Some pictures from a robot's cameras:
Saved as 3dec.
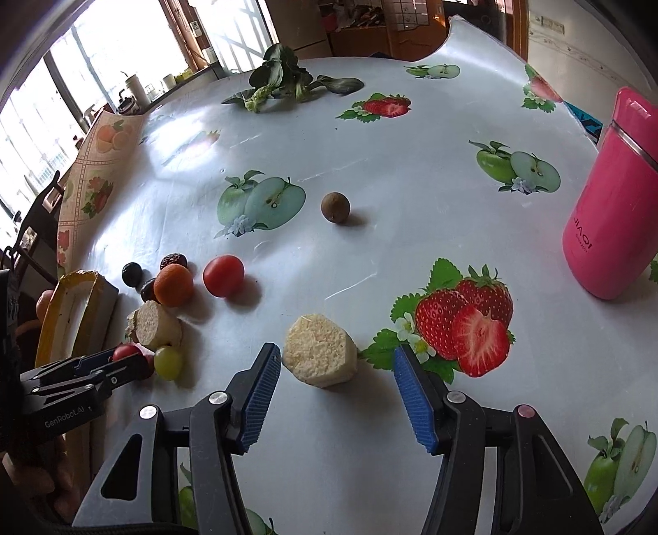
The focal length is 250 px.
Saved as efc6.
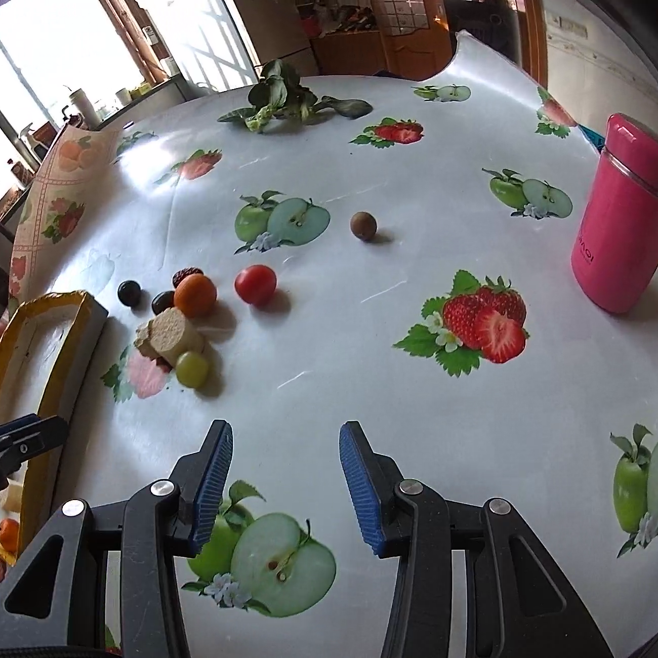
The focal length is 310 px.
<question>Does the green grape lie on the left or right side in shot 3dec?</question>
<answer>Left.</answer>
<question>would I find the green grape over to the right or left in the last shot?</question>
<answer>Left.</answer>
